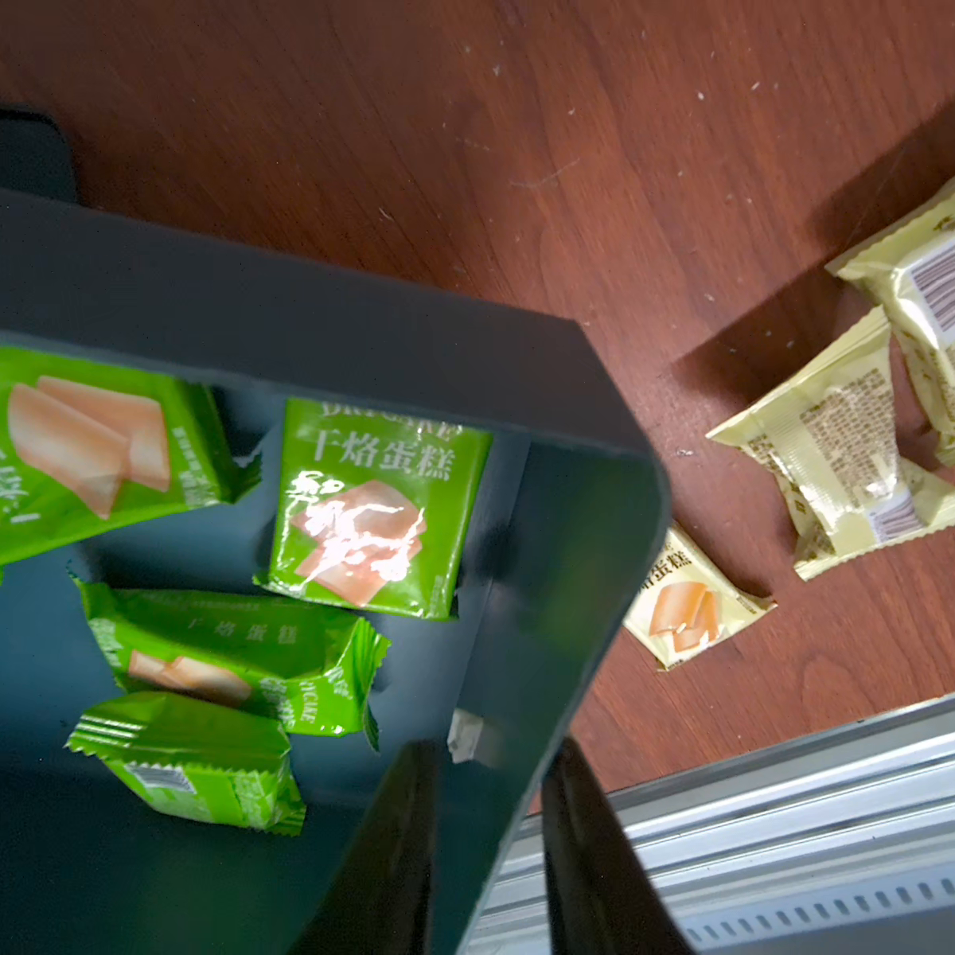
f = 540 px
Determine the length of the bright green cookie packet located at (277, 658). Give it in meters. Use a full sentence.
The actual length of the bright green cookie packet located at (277, 658) is close to 0.076 m.
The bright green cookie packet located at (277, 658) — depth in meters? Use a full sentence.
The bright green cookie packet located at (277, 658) appears at a camera distance of 0.145 m.
